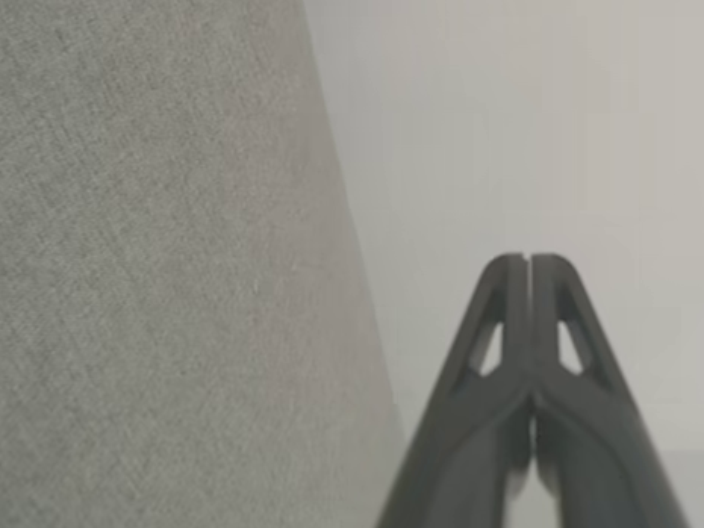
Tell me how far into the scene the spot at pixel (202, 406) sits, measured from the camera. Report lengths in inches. 10.7
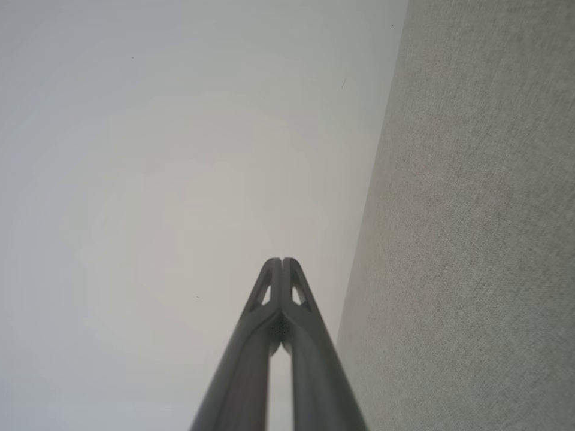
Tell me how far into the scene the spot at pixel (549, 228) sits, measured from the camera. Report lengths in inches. 5.3
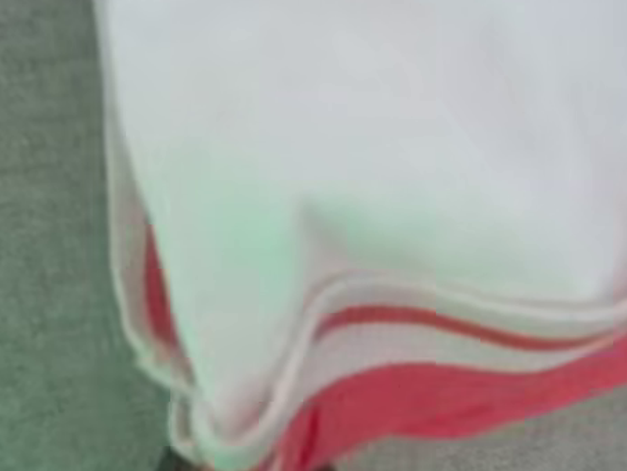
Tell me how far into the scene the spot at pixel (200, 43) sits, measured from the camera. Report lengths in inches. 3.1
